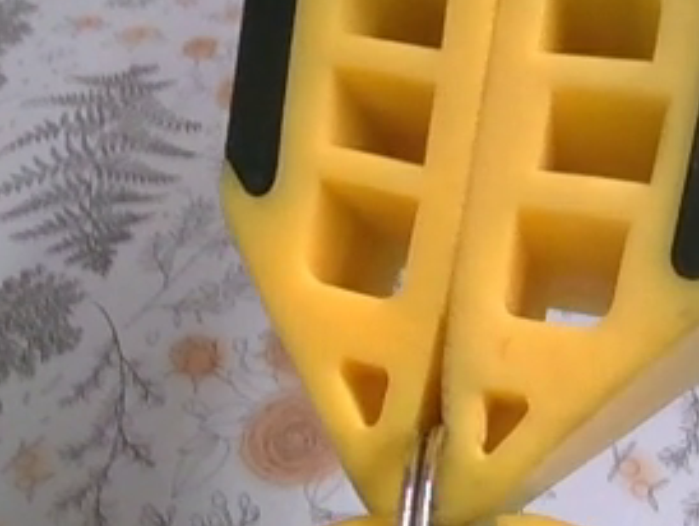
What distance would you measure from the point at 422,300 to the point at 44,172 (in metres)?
0.41

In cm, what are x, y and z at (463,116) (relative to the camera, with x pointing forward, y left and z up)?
(9.1, -1.1, 1.4)

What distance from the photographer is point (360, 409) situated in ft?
0.33

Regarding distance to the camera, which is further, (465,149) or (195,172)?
(195,172)

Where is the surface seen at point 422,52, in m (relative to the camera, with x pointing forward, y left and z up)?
(0.093, -0.007, 0.020)

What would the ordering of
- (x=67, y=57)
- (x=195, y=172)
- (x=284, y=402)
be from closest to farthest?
(x=284, y=402) < (x=195, y=172) < (x=67, y=57)

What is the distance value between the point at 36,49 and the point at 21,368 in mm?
239

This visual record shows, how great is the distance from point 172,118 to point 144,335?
14.4 centimetres

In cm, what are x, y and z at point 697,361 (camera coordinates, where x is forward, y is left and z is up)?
(9.5, -3.4, -1.0)

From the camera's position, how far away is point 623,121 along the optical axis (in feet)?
0.29

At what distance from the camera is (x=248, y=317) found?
0.39 m

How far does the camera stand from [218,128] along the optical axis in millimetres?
483

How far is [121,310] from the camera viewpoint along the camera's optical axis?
0.40 metres

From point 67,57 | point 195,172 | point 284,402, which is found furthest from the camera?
point 67,57

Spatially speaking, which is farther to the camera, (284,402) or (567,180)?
(284,402)

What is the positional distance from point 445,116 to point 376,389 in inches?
1.12

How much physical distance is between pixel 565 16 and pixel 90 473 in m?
0.29

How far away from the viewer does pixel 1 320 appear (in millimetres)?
403

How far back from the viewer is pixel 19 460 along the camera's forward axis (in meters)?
0.35

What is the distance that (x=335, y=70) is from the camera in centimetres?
9.8

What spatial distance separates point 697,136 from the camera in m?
0.08

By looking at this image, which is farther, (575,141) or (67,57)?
(67,57)
